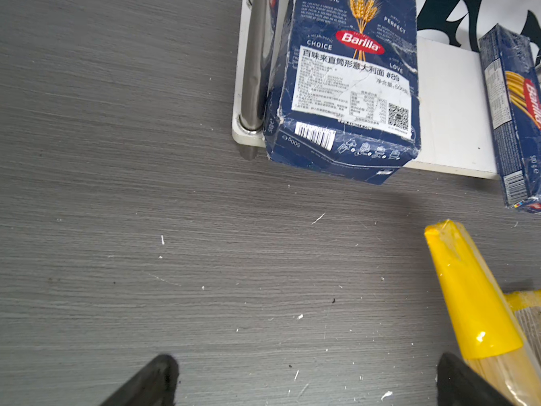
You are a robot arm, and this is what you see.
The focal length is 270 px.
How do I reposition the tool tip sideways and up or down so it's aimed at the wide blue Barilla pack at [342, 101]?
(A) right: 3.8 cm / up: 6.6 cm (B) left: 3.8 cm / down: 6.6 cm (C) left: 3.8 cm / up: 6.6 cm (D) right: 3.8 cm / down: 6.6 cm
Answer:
A
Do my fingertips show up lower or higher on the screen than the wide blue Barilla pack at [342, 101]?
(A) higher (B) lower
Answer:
B
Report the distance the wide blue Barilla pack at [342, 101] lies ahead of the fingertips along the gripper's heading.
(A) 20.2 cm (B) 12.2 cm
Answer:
A
